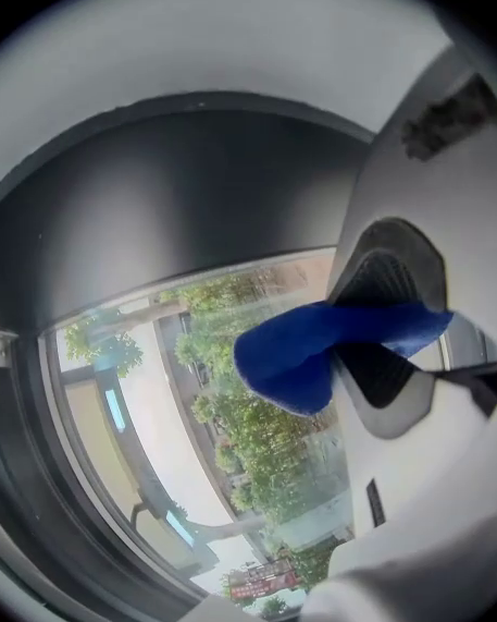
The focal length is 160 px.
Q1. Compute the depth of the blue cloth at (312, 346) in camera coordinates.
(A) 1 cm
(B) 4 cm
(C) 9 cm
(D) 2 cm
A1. C

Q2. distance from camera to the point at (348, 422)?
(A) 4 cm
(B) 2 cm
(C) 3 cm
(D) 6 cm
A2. D

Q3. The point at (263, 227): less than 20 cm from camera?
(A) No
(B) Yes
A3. B

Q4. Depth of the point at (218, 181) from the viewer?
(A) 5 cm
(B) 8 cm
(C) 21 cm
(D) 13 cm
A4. B

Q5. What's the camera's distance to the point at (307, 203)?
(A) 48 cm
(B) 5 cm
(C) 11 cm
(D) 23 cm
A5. C

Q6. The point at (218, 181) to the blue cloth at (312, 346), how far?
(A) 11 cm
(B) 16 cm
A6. A

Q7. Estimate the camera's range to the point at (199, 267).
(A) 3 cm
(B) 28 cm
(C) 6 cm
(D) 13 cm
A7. D

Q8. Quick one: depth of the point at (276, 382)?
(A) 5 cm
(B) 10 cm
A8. B

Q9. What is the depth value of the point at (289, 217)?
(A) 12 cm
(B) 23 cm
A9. A

